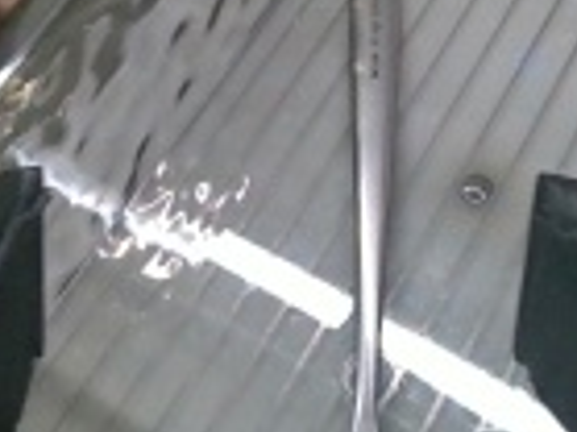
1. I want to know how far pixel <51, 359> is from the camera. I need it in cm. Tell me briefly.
Around 21.5 cm.
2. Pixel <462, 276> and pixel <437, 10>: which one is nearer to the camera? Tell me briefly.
pixel <462, 276>
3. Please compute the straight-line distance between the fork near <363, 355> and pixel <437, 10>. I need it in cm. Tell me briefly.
Around 10.2 cm, point to point.
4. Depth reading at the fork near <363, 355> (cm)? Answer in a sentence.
It's 21.3 cm away.
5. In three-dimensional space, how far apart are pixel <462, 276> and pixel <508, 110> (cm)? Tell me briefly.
Somewhere around 4.8 cm.
